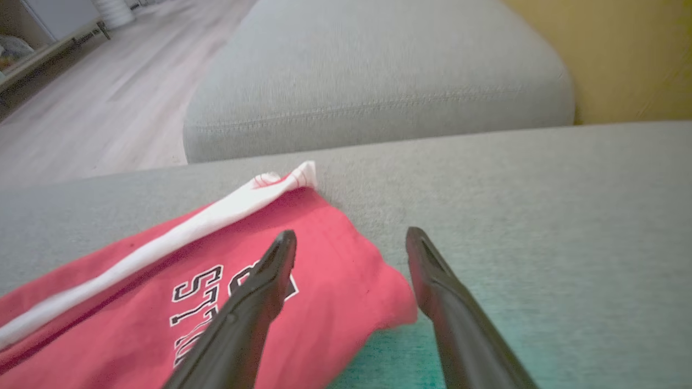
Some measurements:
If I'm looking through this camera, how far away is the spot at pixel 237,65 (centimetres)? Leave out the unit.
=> 42.3
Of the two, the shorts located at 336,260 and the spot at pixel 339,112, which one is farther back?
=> spot at pixel 339,112
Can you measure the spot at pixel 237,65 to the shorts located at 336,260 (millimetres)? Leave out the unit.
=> 402
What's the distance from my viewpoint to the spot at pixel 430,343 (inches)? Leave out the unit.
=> 4.4
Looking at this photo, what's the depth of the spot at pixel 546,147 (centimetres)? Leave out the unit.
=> 19.8
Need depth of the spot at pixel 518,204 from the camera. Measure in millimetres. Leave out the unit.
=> 158
